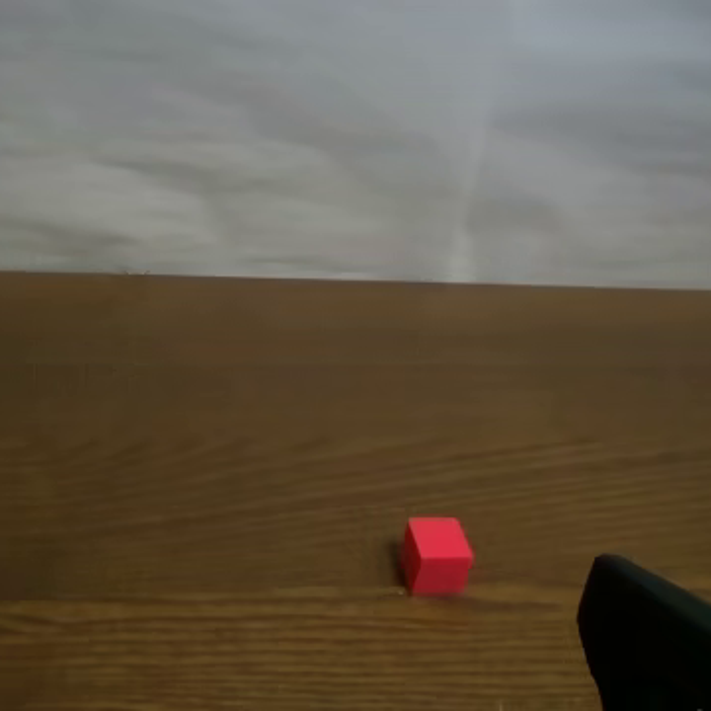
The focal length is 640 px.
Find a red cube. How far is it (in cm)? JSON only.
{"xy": [433, 546], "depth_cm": 30.9}
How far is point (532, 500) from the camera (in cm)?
38.1
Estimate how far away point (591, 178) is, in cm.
62.6
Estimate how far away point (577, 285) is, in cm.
68.5
